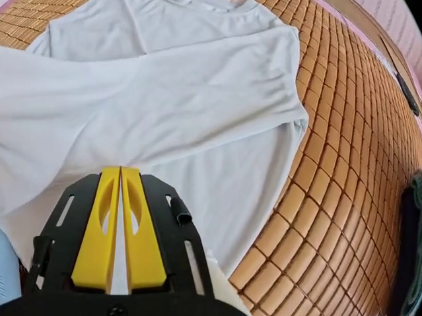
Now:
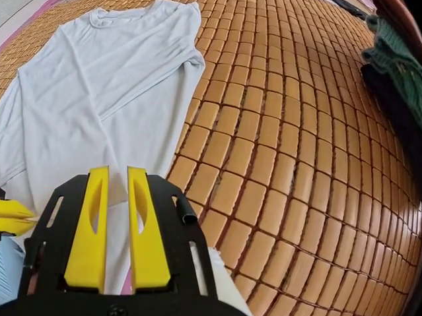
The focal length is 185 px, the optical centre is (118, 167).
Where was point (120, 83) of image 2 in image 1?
[207, 110]
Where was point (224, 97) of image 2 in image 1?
[312, 185]
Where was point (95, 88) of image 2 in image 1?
[170, 101]
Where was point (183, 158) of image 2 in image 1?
[257, 250]
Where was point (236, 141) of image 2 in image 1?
[305, 246]
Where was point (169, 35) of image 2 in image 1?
[268, 61]
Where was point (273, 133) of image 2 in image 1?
[332, 245]
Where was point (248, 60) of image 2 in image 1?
[338, 141]
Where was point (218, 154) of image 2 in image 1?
[287, 255]
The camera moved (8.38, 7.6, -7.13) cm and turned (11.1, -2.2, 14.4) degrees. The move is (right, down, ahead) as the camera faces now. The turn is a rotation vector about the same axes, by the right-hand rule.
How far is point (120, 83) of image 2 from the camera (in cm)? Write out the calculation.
Same point in image 1: (207, 110)
Lens distortion: too large to triangulate
Estimated depth ≈ 25.5 cm
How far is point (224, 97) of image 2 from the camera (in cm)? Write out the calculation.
Same point in image 1: (312, 185)
Lens distortion: too large to triangulate
Estimated depth ≈ 19.4 cm
